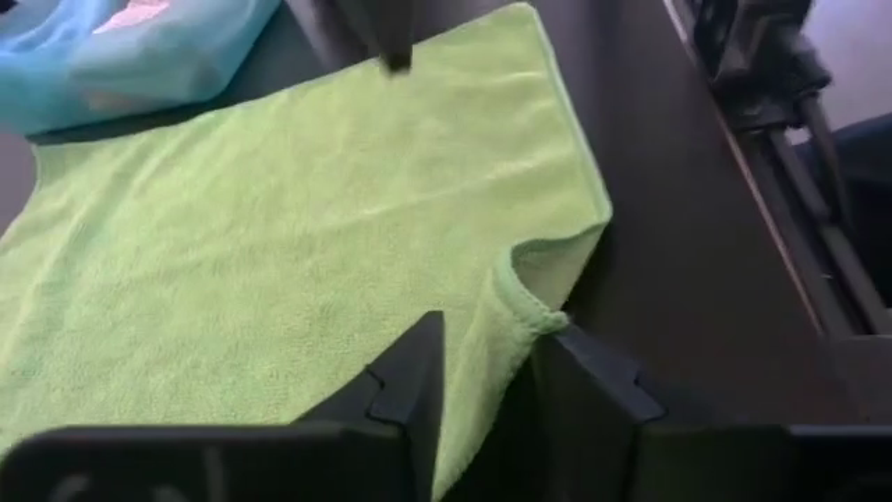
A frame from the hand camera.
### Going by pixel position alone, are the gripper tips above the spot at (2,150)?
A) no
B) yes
A) no

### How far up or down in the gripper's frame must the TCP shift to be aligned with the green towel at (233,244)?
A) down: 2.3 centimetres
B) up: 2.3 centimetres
A) down: 2.3 centimetres

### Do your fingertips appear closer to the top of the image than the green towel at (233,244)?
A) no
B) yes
A) no

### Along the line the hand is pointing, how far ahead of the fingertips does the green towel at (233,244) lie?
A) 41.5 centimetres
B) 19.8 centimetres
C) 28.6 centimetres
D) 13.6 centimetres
D) 13.6 centimetres

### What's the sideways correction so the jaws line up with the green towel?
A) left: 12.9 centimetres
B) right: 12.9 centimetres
A) left: 12.9 centimetres

